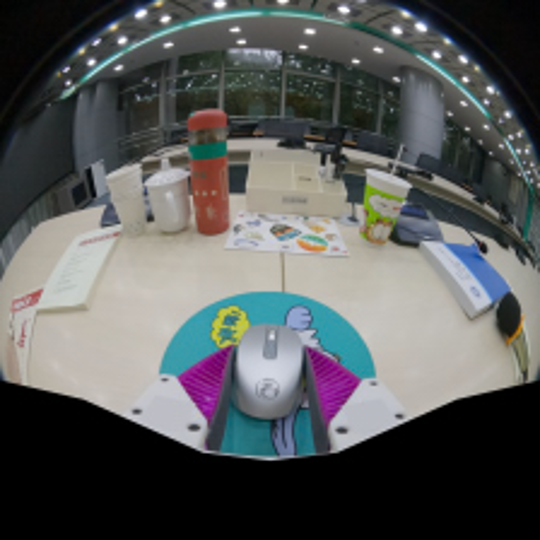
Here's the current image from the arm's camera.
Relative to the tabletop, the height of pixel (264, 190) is five centimetres.
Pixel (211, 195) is eight centimetres above the tabletop.
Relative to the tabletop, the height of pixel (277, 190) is five centimetres.
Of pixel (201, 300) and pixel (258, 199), pixel (258, 199) is higher.
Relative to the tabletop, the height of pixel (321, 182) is seven centimetres.
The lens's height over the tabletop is twenty centimetres.
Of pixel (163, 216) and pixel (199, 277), pixel (163, 216) is higher.
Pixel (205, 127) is twenty centimetres above the tabletop.
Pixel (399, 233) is two centimetres above the tabletop.
